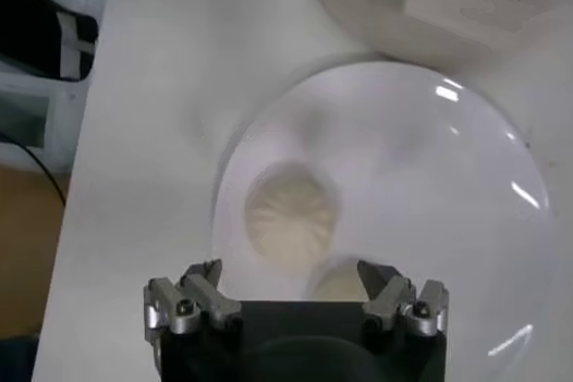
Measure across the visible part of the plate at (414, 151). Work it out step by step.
Actual span ≈ 32.5 cm
Edge pixels: (236, 147), (554, 269)
Span in pixels = √((554 − 236)² + (269 − 147)²) = 341 px
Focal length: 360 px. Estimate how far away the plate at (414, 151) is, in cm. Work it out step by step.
Depth = focal length × actual span / span in pixels = 360 × 32.5 / 341 = 34.3 cm
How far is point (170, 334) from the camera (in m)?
0.14
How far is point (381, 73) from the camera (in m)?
0.34
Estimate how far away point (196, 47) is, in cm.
35.9
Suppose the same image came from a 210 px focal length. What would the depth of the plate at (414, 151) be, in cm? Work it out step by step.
Depth = focal length × actual span / span in pixels = 210 × 32.5 / 341 = 20.0 cm
